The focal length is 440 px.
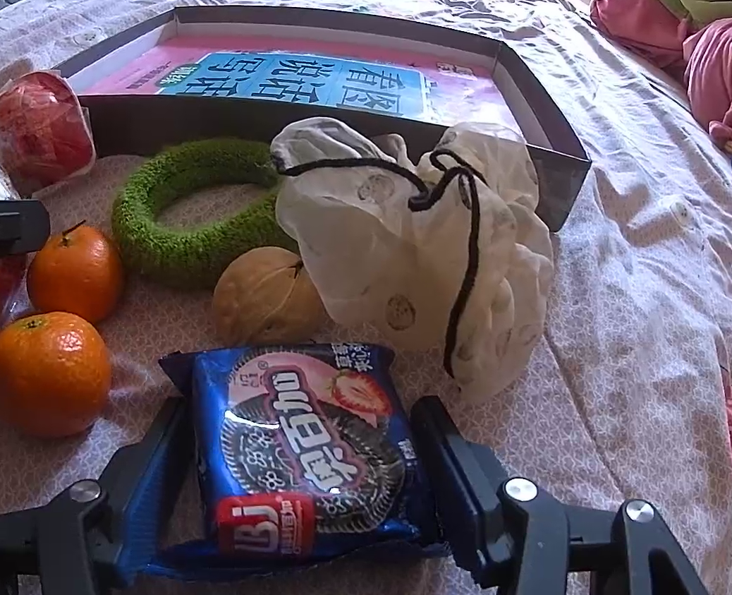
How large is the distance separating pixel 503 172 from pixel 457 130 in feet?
0.061

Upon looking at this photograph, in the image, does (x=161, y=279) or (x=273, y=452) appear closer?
(x=273, y=452)

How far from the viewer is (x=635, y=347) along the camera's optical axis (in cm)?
14.3

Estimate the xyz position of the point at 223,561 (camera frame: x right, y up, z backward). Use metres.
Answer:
(-0.028, -0.055, -0.074)

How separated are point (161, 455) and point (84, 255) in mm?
75

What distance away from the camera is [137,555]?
0.197 feet

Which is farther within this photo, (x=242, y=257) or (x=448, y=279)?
(x=242, y=257)

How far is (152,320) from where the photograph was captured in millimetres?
127

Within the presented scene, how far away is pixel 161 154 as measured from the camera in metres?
0.149

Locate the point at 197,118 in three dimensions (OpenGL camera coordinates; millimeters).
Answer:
(-69, 76, -162)

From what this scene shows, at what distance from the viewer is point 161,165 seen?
0.480ft

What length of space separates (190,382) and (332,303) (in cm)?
4.1

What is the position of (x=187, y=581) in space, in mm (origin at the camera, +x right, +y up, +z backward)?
(-39, -67, -79)

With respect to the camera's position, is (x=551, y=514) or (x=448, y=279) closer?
(x=551, y=514)

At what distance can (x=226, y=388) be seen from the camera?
9.4cm

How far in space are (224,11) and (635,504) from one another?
0.420m

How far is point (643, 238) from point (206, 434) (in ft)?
0.787

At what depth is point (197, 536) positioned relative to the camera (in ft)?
0.289

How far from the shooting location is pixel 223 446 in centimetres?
8.3

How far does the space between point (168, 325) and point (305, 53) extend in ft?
0.856

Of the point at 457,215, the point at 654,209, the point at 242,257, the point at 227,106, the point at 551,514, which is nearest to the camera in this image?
the point at 551,514

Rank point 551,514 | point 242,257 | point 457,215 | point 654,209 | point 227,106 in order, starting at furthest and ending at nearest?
point 654,209 → point 227,106 → point 242,257 → point 457,215 → point 551,514

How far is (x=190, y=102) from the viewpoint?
15.7cm
